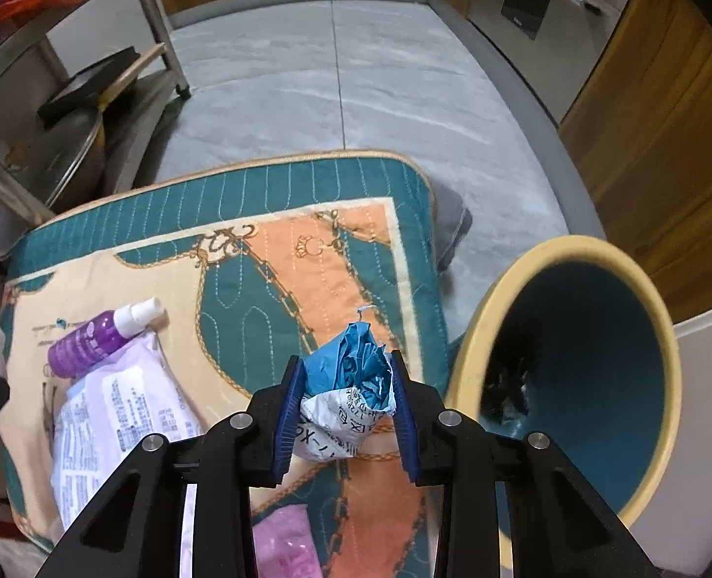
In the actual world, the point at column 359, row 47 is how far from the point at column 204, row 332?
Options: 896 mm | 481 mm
896 mm

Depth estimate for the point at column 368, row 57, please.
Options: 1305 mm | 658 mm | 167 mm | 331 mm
658 mm

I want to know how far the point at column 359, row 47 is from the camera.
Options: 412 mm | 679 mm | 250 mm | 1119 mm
679 mm

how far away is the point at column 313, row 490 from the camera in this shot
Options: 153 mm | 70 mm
153 mm

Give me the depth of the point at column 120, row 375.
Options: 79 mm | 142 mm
142 mm

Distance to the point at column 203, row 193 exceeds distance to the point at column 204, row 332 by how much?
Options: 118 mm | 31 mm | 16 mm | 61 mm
31 mm

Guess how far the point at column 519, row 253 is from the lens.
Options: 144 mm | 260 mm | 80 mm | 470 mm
470 mm

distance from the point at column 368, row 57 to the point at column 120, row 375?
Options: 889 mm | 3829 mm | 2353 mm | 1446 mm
889 mm

